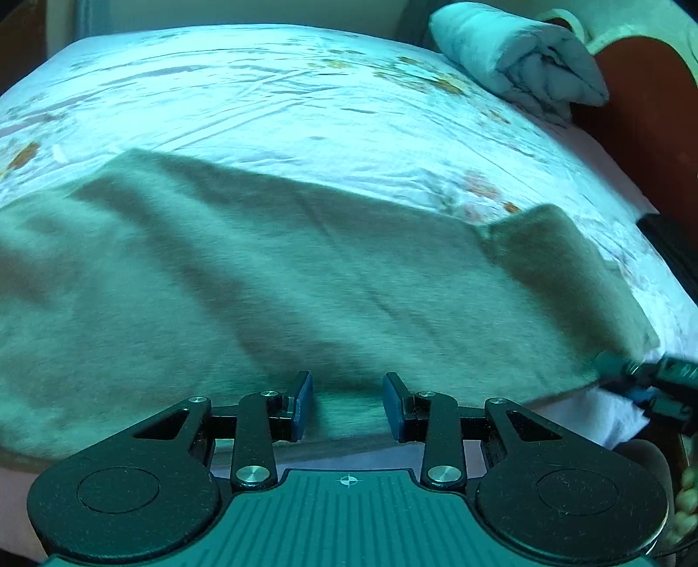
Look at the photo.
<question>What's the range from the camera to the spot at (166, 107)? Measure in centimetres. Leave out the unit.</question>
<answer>32.8</answer>
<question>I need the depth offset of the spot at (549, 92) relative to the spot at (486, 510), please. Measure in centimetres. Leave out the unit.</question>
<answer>68.6</answer>
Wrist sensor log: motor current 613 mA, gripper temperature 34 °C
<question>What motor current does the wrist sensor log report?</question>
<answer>The log reports a motor current of 613 mA.</answer>
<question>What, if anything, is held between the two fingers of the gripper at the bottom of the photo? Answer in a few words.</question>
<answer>Nothing, it is empty</answer>
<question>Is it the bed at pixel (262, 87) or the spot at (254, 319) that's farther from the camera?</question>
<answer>bed at pixel (262, 87)</answer>
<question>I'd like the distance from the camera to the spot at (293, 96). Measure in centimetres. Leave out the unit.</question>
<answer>40.2</answer>
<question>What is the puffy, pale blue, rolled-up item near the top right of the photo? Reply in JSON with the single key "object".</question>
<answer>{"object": "rolled-up comforter"}</answer>
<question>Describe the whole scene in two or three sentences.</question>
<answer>A plain grey-green piece of cloth is spread across a bed covered with a pale, floral-patterned sheet. A puffy rolled-up comforter lies farther back, near a reddish-brown curved panel with a light trim. A black gripper with open fingers is in the foreground, and part of another black device shows at the right edge.</answer>
